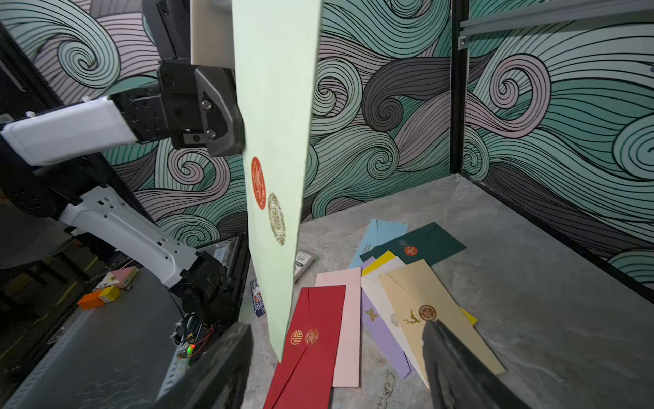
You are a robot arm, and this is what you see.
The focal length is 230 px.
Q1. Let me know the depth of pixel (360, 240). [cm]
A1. 62.8

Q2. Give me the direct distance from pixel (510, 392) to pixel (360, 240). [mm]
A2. 569

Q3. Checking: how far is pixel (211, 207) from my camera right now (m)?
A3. 0.752

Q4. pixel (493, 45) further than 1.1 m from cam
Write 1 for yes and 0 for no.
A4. 0

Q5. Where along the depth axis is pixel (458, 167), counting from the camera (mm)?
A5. 790

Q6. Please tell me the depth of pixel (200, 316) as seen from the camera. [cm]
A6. 48.0

